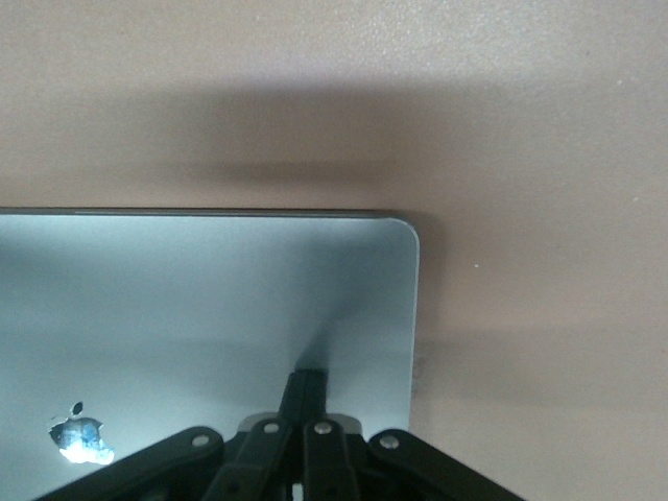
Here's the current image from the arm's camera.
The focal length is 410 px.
Prompt: How far is the lid at pixel (209,291) from where the picture was taken, in inches?
Response: 6.0

Prompt: How far is the point at (500,478) from where the picture was taken, in inches?
Response: 7.1

Prompt: How far is the point at (236,359) from where the picture was taken, in inches?
Response: 6.4

Prompt: How far is the point at (329,222) from where the picture was taken, in inches?
Response: 5.4

Prompt: How far is the point at (573,323) from where the picture was taken, in inches?
Response: 5.9

Prompt: How far is the point at (622,240) from where the picture was taken, in inches?
Response: 5.3

